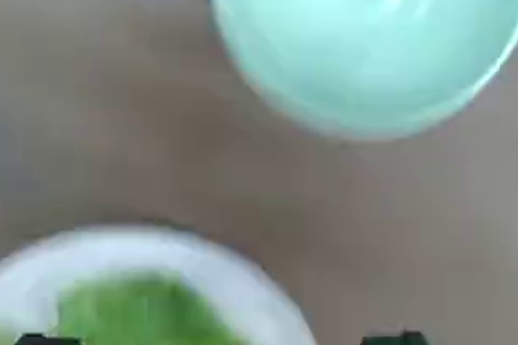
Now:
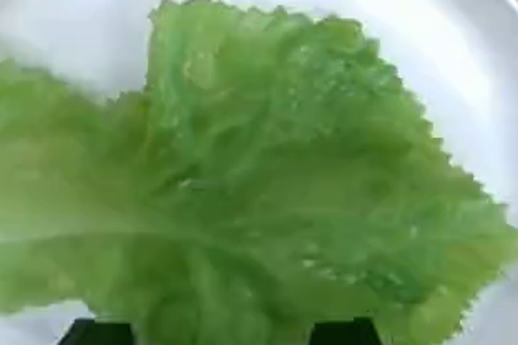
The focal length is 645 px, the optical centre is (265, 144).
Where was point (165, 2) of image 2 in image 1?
[62, 288]
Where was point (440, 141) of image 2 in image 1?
[225, 325]
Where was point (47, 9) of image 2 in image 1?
[1, 303]
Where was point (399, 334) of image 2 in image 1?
out of view
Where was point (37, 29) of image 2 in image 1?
out of view
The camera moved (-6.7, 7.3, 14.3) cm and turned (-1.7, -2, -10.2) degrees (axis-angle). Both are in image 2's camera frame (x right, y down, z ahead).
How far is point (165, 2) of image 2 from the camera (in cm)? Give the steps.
Same point in image 1: (62, 288)
Lens distortion: small
Corrected for the turn = (62, 288) rotated by (1.7, 2, 10.2) degrees = (67, 231)
Disparity in y = 231 − 2 = 229 px
Pixels from centre = 231 − 144 = 87 px
Depth = (focal length × move down − pixels from centre × move ahead) ÷ disparity = (645 × 7.3 − 87 × 14.3) ÷ 229 = (4708.5 − 1244.1) ÷ 229 = 3464.4 ÷ 229 = 15.1 cm
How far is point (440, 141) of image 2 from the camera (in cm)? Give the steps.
Same point in image 1: (225, 325)
Lens distortion: small
Corrected for the turn = (225, 325) rotated by (1.7, 2, 10.2) degrees = (218, 296)
Disparity in x = 218 − 440 = -222 px
Pixels from centre = 218 − 265 = -47 px
Depth = (focal length × move right − pixels from centre × move ahead) ÷ disparity = (645 × (-6.7) − (-47) × 14.3) ÷ (-222) = (-4321.5 − (-672.1)) ÷ (-222) = -3649.4 ÷ (-222) = 16.4 cm
